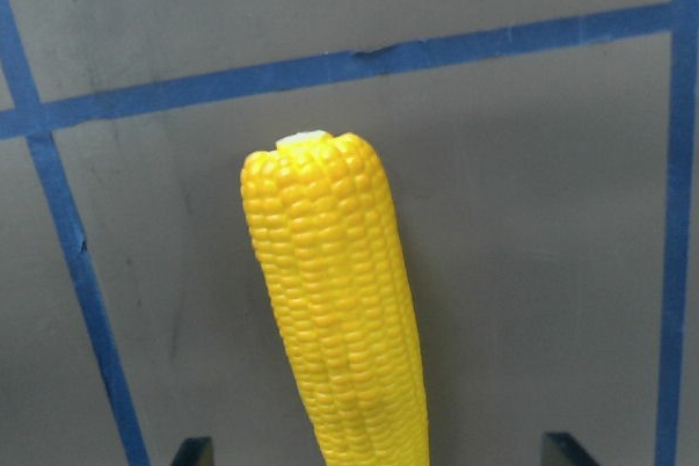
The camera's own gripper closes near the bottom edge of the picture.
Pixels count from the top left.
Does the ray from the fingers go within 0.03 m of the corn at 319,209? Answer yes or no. No.
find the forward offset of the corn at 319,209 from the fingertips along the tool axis 8 mm.
